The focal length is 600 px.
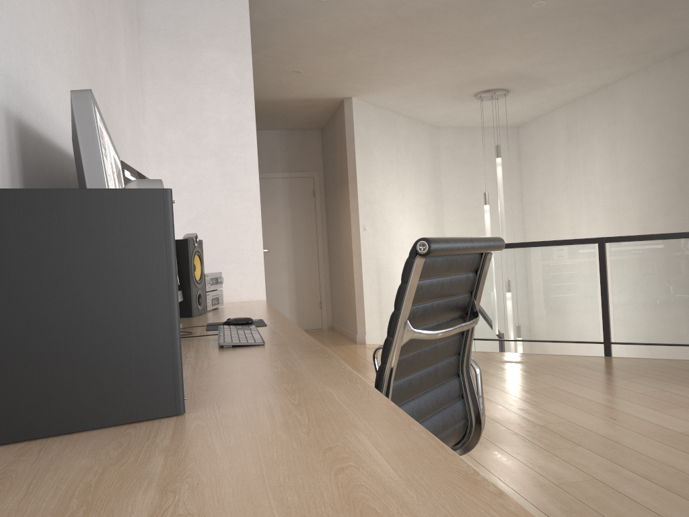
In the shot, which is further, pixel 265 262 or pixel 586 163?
pixel 265 262

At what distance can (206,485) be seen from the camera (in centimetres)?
58

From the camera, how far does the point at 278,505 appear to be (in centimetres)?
52

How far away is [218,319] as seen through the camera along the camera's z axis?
2.32m

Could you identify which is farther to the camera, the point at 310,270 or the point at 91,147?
the point at 310,270

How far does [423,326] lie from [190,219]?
7.16ft

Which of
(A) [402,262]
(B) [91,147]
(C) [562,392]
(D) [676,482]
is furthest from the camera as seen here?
(A) [402,262]

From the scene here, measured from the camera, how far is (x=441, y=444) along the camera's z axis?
2.17 feet

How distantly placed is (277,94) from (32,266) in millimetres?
5741

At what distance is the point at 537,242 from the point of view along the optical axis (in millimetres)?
5286

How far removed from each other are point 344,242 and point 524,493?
4.82m

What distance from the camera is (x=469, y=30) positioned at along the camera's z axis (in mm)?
4741

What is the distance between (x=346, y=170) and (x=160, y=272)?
591 cm

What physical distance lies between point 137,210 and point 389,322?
0.58 metres

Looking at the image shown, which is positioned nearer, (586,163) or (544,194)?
(586,163)

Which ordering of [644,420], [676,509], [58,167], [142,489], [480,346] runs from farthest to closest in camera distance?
[480,346], [644,420], [676,509], [58,167], [142,489]

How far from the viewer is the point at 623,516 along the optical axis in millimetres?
2086

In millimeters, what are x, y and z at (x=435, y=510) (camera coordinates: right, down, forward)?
(76, 209, 494)

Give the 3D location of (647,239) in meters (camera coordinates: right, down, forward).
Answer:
(2.44, -0.15, 4.81)

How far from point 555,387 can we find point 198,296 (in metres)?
2.61

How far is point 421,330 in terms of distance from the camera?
4.12ft

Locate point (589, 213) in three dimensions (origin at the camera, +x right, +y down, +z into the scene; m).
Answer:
(2.92, -0.53, 7.12)

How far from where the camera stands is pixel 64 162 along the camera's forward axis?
4.82 ft
